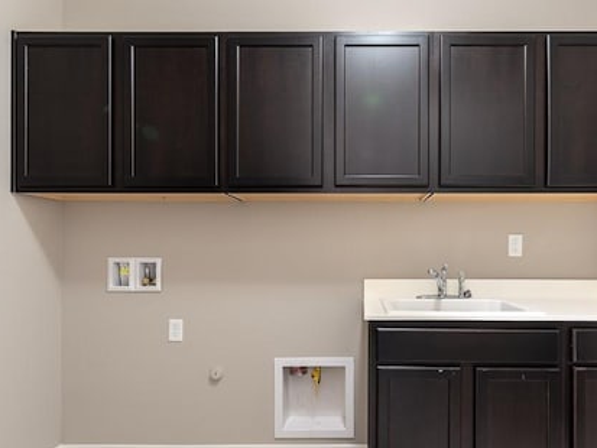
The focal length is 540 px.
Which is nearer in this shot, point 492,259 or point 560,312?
point 560,312

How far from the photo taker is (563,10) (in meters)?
2.90

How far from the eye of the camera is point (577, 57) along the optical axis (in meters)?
2.45

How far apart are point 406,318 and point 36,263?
1.96m

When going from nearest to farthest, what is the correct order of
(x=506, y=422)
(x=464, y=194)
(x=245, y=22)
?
(x=506, y=422) < (x=464, y=194) < (x=245, y=22)

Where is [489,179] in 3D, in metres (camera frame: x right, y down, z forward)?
(0.91, -0.21, 2.49)

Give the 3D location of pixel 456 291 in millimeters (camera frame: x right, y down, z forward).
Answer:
(865, 368, 2860)

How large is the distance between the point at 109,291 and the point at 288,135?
4.54 feet

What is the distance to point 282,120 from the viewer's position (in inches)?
103

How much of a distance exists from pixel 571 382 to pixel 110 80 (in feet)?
8.16

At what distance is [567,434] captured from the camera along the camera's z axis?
2.03 m

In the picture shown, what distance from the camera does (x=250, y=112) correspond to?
8.67 ft

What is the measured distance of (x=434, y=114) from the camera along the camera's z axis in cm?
252

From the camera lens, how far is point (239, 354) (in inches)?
119

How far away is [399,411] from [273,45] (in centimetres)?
177

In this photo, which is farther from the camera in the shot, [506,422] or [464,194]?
[464,194]

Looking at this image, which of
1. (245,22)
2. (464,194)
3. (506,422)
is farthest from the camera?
(245,22)

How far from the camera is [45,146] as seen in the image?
2.75m

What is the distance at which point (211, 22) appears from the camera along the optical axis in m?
3.13

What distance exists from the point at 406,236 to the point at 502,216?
54 cm

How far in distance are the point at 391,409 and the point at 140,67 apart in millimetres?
1962

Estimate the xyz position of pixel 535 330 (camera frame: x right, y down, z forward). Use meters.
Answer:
(0.96, 0.43, 2.08)
